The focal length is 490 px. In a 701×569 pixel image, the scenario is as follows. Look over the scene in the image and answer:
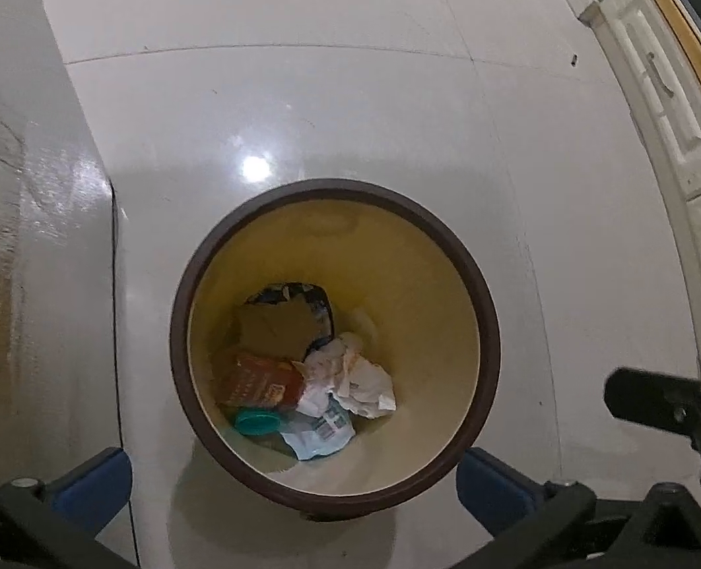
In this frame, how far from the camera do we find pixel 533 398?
67.1 cm

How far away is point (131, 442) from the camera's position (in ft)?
1.69

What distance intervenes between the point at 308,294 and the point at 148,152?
0.30 meters

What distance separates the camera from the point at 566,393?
0.69 metres

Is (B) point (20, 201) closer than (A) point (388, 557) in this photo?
Yes

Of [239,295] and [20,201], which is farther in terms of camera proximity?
[239,295]

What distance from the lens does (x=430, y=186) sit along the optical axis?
2.333 feet

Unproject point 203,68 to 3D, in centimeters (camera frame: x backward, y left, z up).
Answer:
(-67.0, 21.0, 33.1)

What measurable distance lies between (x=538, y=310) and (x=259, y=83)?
0.53 metres

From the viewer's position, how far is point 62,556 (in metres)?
0.06

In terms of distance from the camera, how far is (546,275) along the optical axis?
729mm

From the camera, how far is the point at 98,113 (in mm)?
610

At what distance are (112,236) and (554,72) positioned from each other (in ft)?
2.82

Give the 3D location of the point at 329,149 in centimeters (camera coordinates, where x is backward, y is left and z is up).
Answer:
(-68.4, 2.7, 19.3)

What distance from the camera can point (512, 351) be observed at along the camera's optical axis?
2.230 ft

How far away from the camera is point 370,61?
29.50 inches

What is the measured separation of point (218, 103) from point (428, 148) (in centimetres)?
31.5

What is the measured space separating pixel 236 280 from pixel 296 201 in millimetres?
116

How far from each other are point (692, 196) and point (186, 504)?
1.00 meters

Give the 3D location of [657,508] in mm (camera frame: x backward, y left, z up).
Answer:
(-74, -61, -40)

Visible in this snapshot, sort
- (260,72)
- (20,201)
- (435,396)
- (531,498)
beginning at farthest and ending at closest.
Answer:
(260,72)
(435,396)
(20,201)
(531,498)

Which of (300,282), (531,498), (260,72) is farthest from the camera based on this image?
(260,72)
